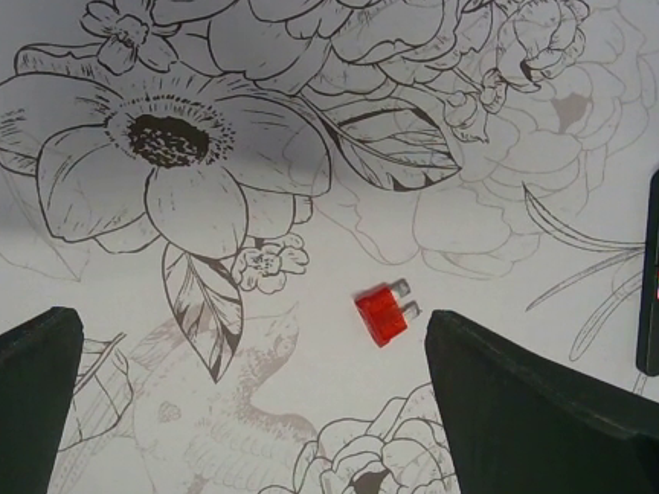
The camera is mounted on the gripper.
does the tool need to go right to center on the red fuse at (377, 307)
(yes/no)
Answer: yes
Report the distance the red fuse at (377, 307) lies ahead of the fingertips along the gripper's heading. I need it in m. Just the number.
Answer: 0.033
